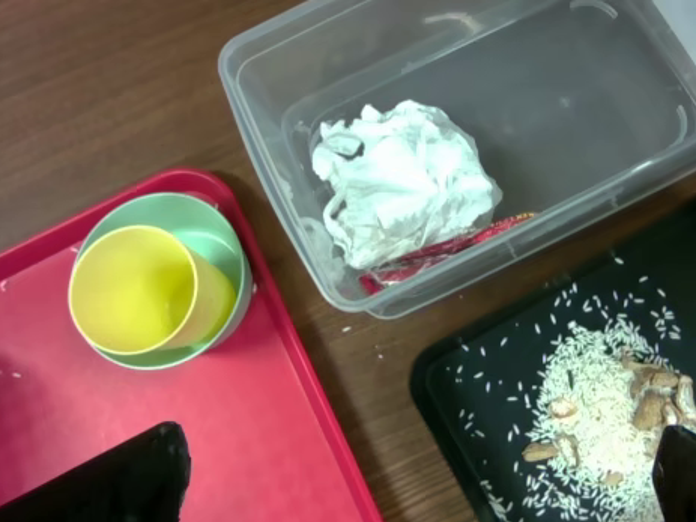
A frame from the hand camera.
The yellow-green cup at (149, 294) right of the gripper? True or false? False.
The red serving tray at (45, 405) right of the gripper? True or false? False.
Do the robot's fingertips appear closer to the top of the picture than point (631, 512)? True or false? True.
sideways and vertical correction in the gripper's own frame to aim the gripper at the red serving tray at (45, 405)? 11 inches left, then 7 inches down.
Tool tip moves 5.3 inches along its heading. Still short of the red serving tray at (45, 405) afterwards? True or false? True.
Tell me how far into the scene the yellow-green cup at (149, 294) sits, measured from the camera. Approximately 13 inches.
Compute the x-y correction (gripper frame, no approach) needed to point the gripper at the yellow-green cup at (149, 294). 7 inches left, then 3 inches down.
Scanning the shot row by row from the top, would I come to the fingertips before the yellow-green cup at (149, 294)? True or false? False.
